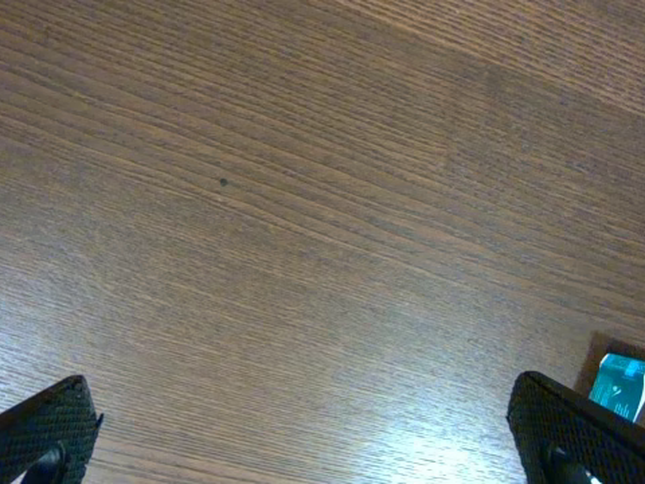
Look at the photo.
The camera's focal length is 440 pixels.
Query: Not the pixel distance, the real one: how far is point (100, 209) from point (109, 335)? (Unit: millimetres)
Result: 66 millimetres
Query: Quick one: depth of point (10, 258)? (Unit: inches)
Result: 8.3 inches
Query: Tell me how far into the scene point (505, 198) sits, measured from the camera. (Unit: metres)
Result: 0.219 metres
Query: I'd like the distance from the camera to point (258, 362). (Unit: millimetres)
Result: 230 millimetres
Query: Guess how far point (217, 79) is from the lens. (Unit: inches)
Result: 7.8 inches
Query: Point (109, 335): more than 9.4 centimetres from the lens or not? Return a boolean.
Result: true
